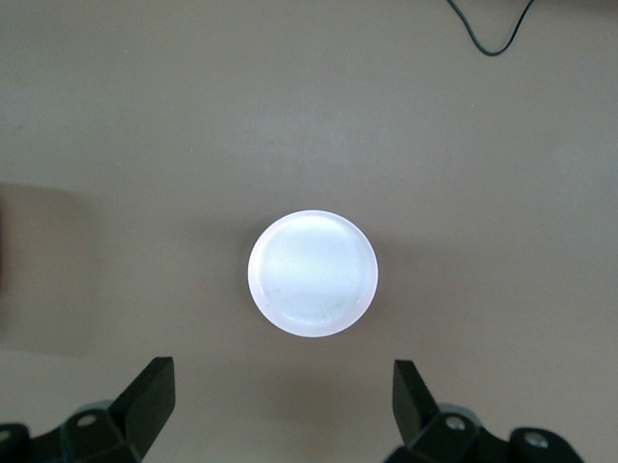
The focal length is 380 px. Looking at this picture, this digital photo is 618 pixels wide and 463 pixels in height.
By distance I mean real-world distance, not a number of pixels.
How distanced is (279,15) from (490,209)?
1.318ft

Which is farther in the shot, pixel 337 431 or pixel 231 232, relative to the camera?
pixel 337 431

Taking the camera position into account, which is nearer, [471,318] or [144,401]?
[144,401]

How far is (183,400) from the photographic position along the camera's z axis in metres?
0.58

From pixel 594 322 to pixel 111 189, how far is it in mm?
743

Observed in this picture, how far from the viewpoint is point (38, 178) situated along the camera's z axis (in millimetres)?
546

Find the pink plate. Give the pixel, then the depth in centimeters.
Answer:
(313,274), 54.7 centimeters

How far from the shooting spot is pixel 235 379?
578 millimetres

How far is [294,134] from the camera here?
0.53 metres

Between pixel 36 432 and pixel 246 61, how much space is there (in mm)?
665

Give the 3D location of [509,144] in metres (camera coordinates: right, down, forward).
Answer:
(0.279, -0.126, 0.523)

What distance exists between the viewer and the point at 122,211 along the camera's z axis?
0.55m

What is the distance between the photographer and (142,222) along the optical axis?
21.67 inches

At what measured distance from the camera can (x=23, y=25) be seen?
0.52 m

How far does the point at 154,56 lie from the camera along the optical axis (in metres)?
0.52

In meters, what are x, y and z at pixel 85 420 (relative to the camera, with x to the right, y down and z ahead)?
(-0.065, 0.054, 0.106)

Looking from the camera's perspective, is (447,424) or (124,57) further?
(124,57)

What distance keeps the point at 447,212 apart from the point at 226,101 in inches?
13.87
